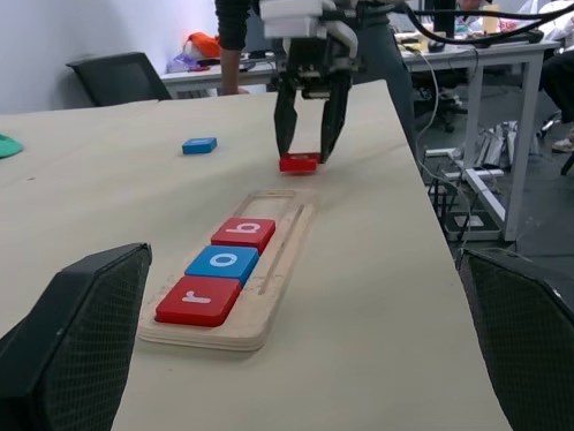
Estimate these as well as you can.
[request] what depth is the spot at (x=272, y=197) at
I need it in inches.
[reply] 12.6 inches
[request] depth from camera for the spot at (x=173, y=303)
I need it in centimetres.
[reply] 19.3 centimetres
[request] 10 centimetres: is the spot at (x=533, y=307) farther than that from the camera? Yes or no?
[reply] no
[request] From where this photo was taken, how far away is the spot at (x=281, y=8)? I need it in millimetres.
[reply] 329 millimetres
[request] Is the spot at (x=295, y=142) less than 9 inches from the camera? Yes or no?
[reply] no
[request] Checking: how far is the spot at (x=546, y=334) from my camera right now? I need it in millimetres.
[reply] 70 millimetres
